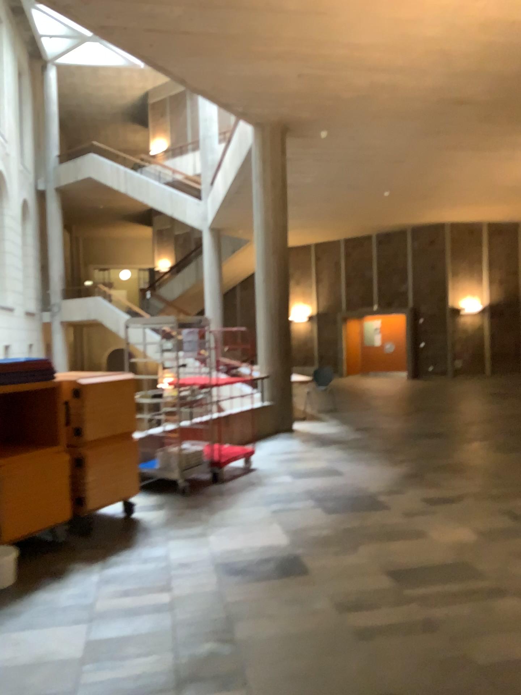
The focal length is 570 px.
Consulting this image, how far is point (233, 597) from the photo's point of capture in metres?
3.44

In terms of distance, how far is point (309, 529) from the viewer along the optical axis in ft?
14.9

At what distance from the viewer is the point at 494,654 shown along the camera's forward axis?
9.03 feet

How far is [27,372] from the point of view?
428cm

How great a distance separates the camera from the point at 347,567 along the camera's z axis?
3830 millimetres

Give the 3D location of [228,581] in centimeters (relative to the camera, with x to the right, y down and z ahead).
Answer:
(-22, 151, 366)

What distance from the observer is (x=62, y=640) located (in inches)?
117

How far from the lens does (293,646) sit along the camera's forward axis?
2877 mm

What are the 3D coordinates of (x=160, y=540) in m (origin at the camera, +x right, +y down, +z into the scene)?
(-0.78, 1.50, 4.42)

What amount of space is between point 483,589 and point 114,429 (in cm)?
304

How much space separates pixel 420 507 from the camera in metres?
4.88

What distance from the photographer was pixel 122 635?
119 inches

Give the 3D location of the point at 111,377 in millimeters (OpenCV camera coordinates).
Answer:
(-1252, 266, 4762)

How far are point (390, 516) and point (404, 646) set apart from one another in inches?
76.1

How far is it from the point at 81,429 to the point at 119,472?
22.8 inches
